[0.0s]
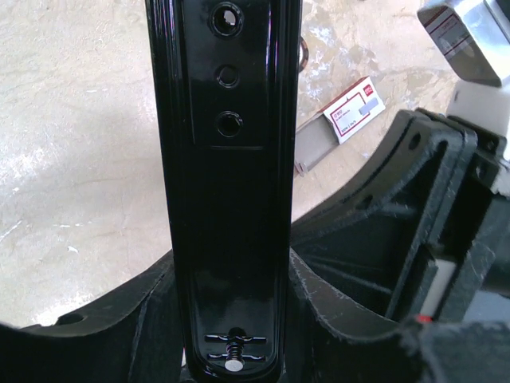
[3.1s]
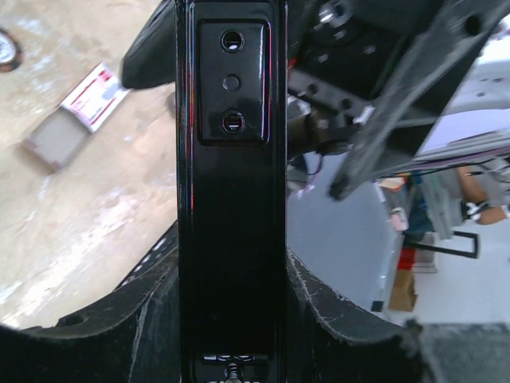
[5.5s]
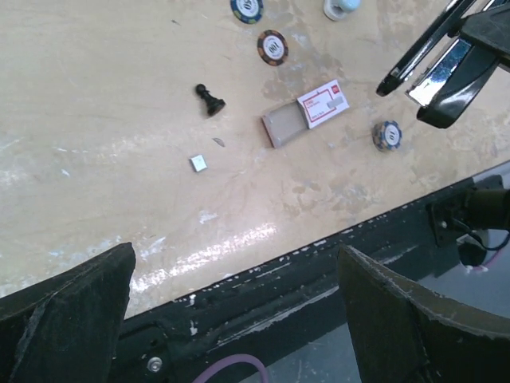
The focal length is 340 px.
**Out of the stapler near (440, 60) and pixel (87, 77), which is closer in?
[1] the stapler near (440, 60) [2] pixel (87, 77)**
1

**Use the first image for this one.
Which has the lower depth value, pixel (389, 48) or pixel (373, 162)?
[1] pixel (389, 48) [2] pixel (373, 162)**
2

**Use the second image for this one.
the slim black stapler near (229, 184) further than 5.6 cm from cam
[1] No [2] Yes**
2

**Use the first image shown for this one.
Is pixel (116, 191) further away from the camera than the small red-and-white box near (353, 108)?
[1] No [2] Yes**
1

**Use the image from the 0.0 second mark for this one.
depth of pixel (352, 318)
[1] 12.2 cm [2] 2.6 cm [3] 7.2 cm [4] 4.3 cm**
3

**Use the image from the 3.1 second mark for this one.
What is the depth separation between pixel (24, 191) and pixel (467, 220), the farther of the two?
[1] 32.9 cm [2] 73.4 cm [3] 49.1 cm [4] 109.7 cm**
4

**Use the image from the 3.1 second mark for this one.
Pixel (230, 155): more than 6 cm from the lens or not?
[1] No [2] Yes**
2

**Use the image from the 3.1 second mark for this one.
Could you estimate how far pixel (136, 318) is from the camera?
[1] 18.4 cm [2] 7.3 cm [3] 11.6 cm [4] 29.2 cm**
2

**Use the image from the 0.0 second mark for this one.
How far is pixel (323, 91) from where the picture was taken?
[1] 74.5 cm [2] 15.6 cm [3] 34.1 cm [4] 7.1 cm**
3

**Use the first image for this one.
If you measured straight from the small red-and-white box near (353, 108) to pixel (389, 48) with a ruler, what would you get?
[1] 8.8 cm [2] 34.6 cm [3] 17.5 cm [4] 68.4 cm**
1

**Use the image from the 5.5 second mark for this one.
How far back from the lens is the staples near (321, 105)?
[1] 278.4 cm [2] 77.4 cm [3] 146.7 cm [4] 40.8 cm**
4

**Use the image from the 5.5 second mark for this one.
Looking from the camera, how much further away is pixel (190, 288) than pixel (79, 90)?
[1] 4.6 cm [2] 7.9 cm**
1

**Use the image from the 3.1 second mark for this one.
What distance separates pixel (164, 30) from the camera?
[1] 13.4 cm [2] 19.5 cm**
1

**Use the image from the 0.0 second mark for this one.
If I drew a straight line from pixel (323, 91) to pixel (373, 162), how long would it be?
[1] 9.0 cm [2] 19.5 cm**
2

